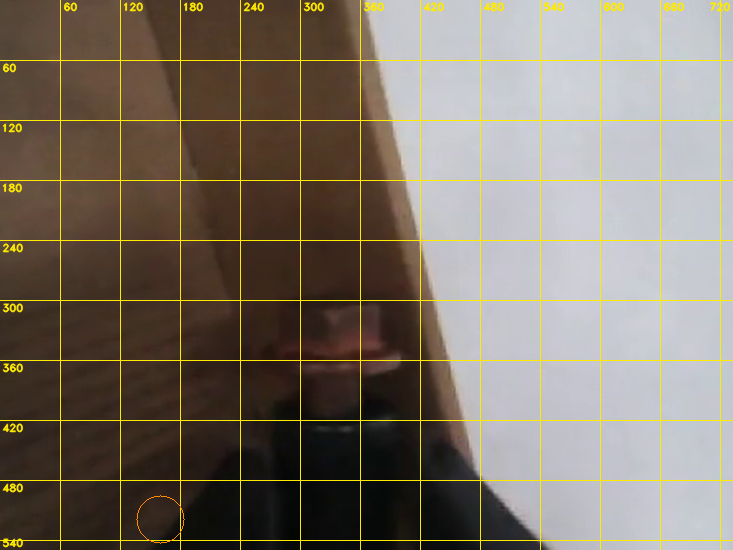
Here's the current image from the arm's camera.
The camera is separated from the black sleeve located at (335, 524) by 107 millimeters.
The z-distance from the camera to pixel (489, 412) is 213 millimeters.
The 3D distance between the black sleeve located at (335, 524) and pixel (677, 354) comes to 196 millimeters.
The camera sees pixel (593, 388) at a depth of 243 millimeters.
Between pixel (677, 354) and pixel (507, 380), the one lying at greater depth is pixel (677, 354).
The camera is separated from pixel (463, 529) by 91 millimeters.
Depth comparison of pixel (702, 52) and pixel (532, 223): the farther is pixel (702, 52).
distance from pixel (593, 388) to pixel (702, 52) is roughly 129 millimeters
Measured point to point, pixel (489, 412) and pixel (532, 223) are 54 millimeters apart.
